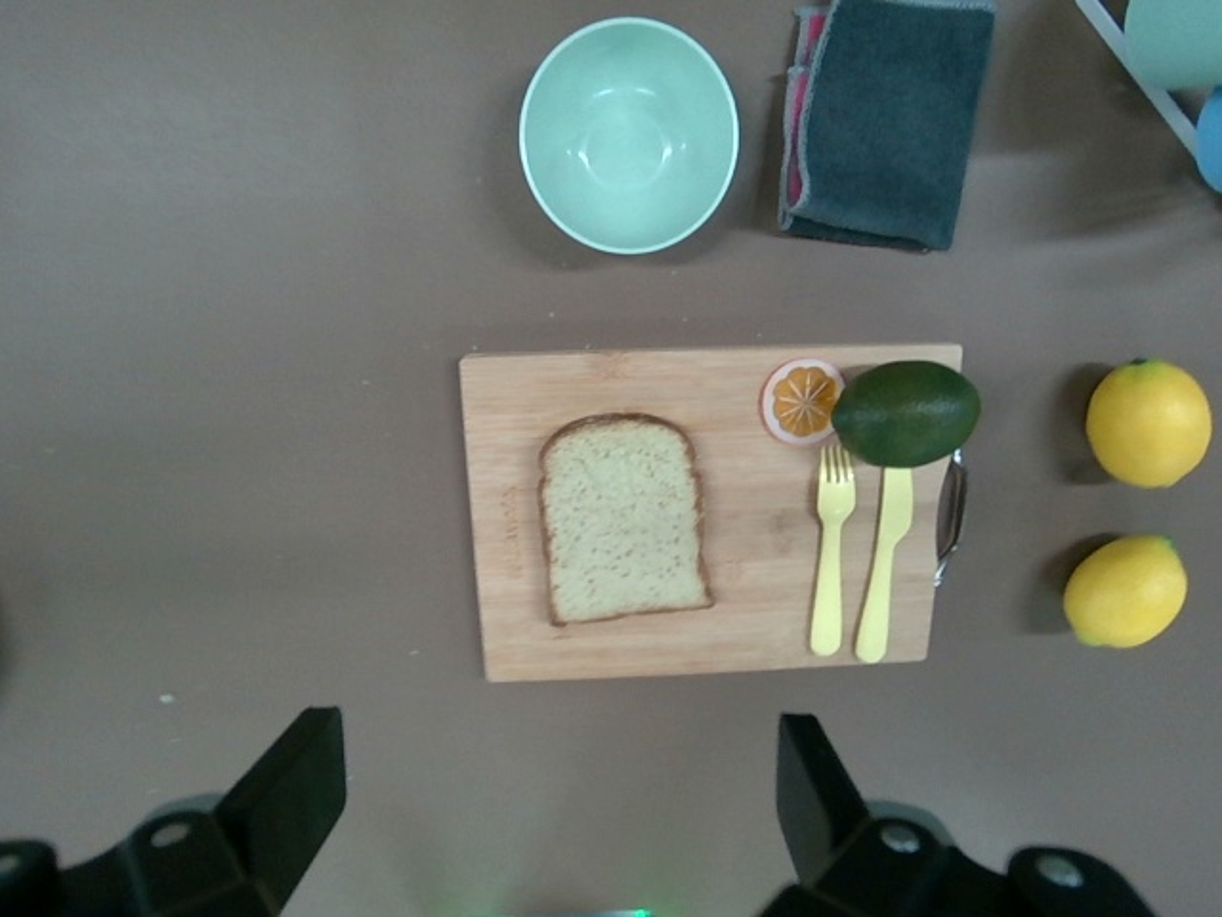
- Edge to edge, how wide is the bread slice at x=621, y=507 (cm)? Return JSON.
- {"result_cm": 10.7}
- How wide is the green avocado, for grasping purposes (cm)? Return JSON.
- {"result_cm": 8.3}
- So how far away from us is the bread slice at x=621, y=507 in this picture (cm)? Return JSON.
- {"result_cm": 49.7}
- How much is the distance from the orange slice at x=804, y=390 to the cutting board at x=520, y=396 (cm)? Return JSON.
- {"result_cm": 18.6}
